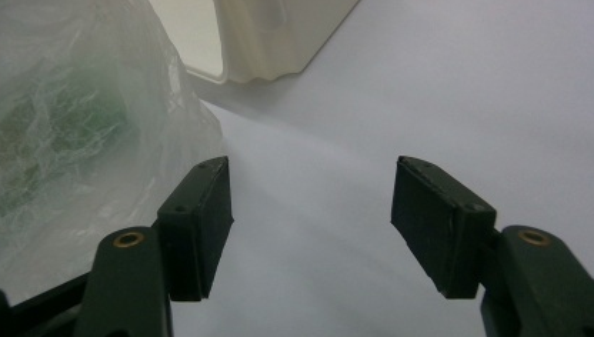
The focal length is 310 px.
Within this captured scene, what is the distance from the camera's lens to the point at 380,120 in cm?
19.7

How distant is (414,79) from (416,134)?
0.046 metres

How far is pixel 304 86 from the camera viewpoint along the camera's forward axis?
22.5 cm

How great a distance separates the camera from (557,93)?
0.596 feet

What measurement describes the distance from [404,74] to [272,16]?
0.326 ft

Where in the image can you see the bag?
(63,120)

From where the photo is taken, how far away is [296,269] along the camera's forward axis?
0.161 meters

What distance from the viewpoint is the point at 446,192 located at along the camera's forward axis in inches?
3.08

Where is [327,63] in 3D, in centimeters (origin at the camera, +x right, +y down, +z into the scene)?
(2.3, -7.8, 23.2)

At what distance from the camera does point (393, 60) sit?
0.220 metres

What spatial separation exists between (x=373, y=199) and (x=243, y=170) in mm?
83

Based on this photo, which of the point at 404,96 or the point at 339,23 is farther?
the point at 339,23

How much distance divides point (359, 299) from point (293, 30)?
0.158 m

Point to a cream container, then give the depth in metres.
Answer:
(279,32), 0.182 metres

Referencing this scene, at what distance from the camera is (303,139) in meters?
0.202

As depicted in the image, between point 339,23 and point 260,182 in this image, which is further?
point 339,23

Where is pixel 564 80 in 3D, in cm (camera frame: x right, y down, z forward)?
(16.0, -5.2, 18.5)

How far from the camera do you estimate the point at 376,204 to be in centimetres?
17.0

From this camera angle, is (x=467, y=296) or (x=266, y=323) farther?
(x=266, y=323)
